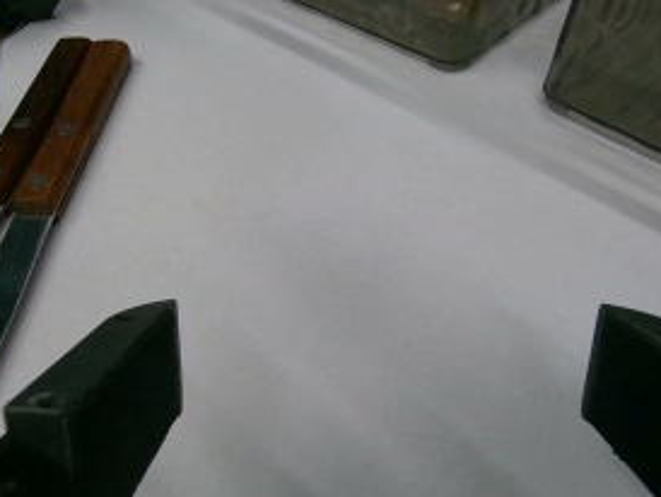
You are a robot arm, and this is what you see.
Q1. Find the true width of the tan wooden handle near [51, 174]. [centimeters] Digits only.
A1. 1.5

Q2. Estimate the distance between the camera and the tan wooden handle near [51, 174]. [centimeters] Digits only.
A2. 17.4

